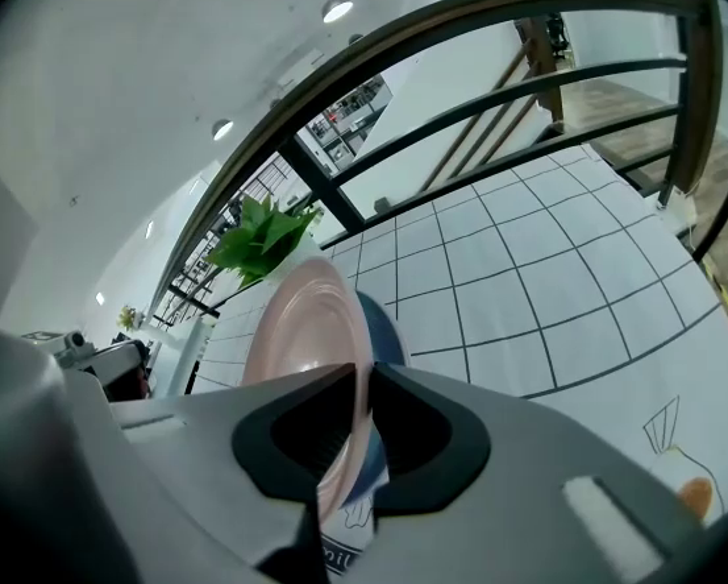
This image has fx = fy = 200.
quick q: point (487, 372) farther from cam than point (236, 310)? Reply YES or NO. NO
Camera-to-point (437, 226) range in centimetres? 25.8 cm
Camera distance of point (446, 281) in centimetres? 21.1 cm
